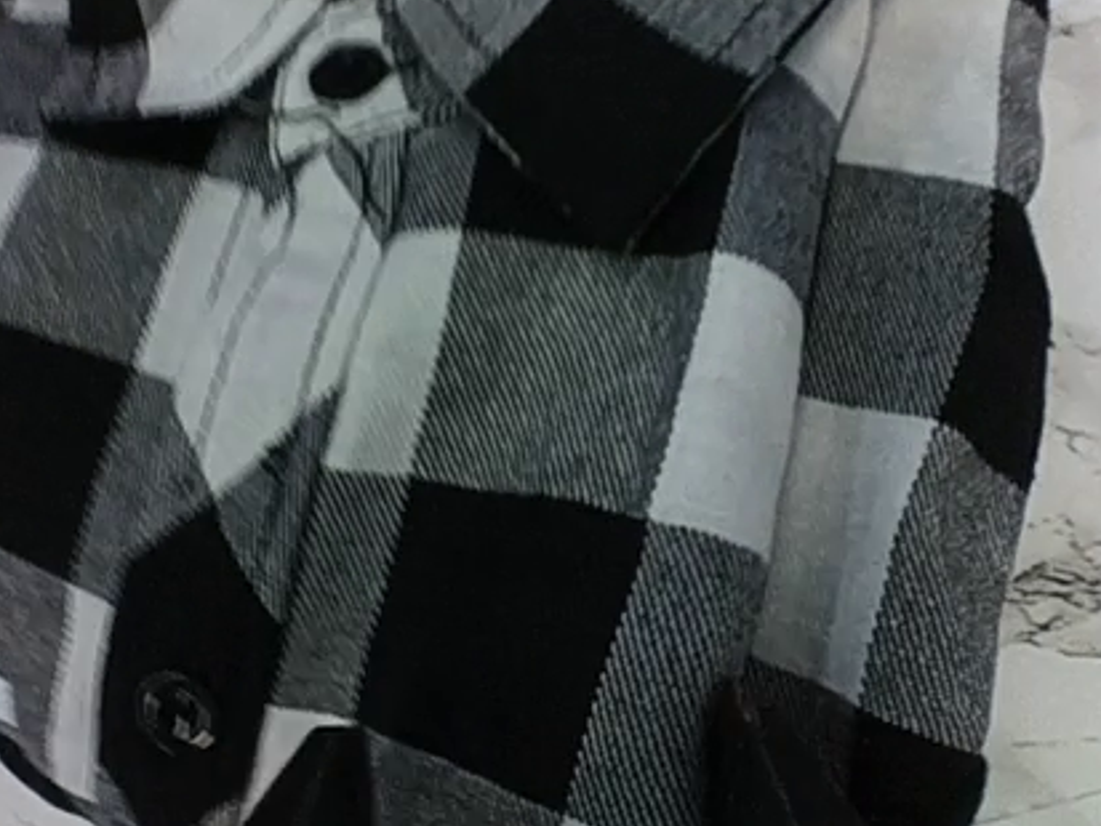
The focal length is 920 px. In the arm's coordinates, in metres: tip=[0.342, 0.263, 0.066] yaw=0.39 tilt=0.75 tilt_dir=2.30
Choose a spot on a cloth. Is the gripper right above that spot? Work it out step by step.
Cloth: at (427, 289)
Going straight down, the gripper lands at: (524, 763)
Offset right in the image ~ -0.017 m
Offset up in the image ~ 0.061 m
Image right, in the arm's axes = (cos(yaw), sin(yaw)) = (cos(0.39), sin(0.39)) = (0.925, 0.380)
Image up, in the arm's axes = (-sin(yaw), cos(yaw)) = (-0.380, 0.925)
Move = offset right * image right + offset up * image up = -0.017 * (0.925, 0.380) + 0.061 * (-0.380, 0.925) = (-0.039, 0.050) m
New position = tip + move = (0.342, 0.263) + (-0.039, 0.050) = (0.303, 0.313) m
Distance to move = sqrt((-0.039)**2 + 0.050**2) = 0.063 m
Lined up (within 0.02 m)? 0.063 >= 0.02, so no
